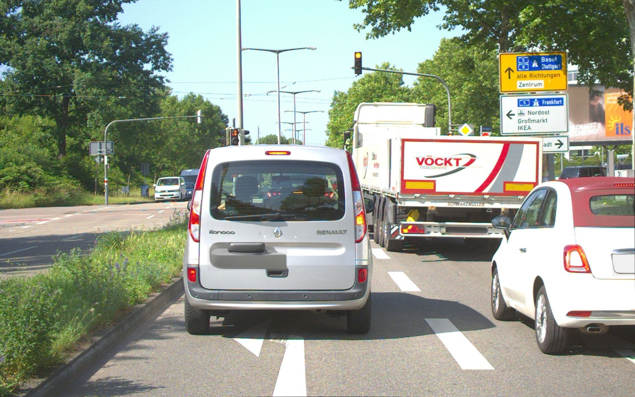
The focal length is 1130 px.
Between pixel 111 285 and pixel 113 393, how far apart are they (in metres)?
2.82

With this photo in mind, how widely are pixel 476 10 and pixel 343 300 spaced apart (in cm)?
2550

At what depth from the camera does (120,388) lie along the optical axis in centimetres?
807

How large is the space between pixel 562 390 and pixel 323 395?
6.01 ft

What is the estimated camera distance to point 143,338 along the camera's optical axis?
10.6 m

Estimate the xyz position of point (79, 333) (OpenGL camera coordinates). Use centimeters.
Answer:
(-183, -107, -880)

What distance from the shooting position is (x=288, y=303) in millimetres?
9915

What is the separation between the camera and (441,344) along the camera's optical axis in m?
10.2

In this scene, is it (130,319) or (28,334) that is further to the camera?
(130,319)

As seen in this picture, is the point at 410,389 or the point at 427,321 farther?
the point at 427,321

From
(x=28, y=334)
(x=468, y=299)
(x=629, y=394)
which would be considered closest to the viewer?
(x=28, y=334)

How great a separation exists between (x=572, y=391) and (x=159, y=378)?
305 cm

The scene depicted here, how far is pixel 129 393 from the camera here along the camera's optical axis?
7.92m

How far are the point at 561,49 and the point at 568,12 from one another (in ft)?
3.66

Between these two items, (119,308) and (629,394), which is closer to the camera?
(629,394)

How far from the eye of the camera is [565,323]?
9055 millimetres

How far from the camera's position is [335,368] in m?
8.91

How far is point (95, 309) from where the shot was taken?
10059mm

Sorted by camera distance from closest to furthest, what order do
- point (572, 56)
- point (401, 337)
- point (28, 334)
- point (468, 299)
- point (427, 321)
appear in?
1. point (28, 334)
2. point (401, 337)
3. point (427, 321)
4. point (468, 299)
5. point (572, 56)

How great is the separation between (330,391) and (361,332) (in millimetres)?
2342

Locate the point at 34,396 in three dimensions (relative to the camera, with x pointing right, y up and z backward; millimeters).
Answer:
(-1750, -1253, -7073)

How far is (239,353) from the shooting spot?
958 centimetres

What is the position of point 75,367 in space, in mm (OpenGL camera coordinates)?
(-1726, -1233, -8151)
